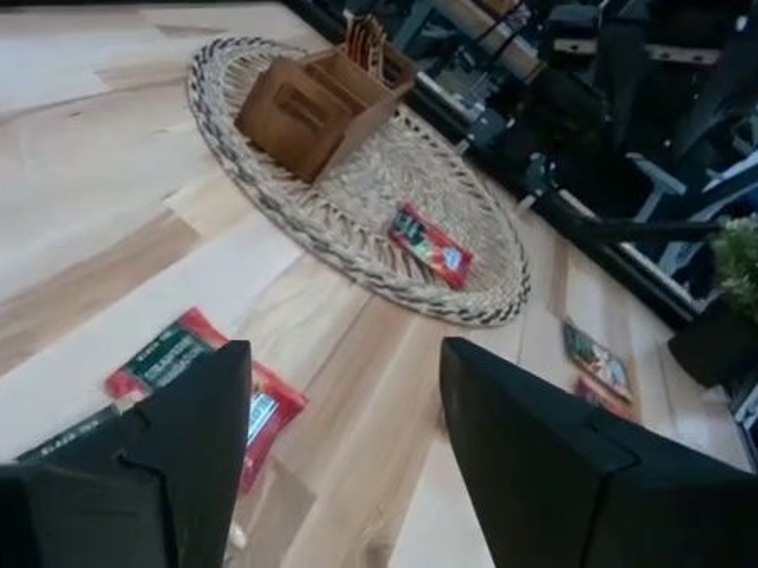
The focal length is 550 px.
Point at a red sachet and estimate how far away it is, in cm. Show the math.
Location: (418, 235)
Edge pixels: (396, 218), (467, 275)
Apparent size = sqrt((467 - 396)^2 + (275 - 218)^2) = 91 px
Real size: about 7.6 cm
Depth = focal length * real size / apparent size = 550 * 7.6 / 91 = 45.9 cm
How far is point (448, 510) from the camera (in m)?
0.286
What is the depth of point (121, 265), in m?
0.280
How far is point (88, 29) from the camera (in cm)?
41.8
